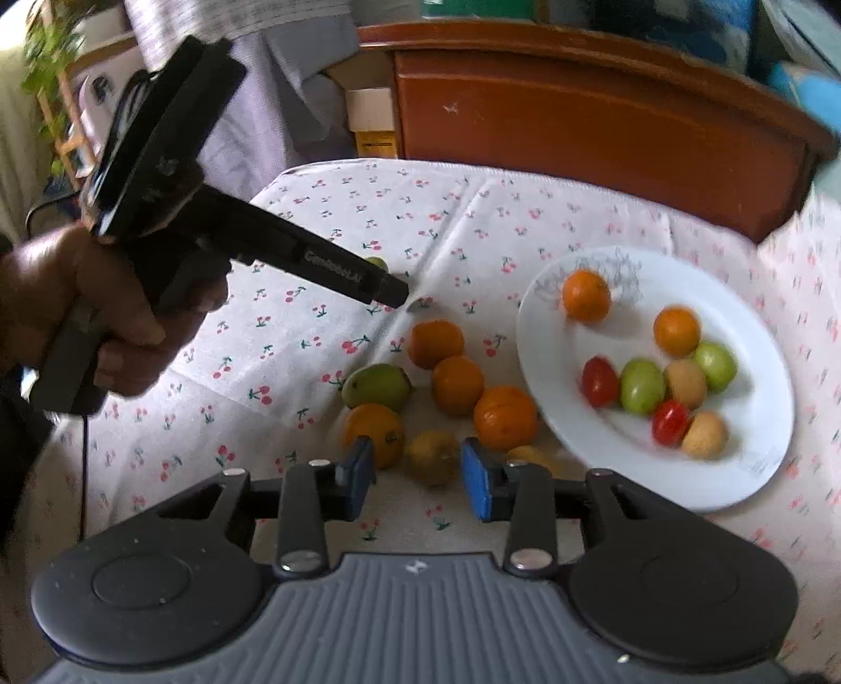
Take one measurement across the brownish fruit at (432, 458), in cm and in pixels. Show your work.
Physical size ≈ 2.7 cm
Edge pixels: (432, 430), (432, 487)
Size in the image = 487 - 430 = 57 px
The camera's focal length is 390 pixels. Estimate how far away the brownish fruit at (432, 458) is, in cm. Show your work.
Depth = focal length × physical size / size in the image = 390 × 2.7 / 57 = 18.5 cm
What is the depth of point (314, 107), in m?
0.504
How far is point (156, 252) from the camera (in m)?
0.144
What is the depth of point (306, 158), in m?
0.571
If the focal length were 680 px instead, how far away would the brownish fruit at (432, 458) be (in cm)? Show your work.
Depth = focal length × physical size / size in the image = 680 × 2.7 / 57 = 32.2 cm
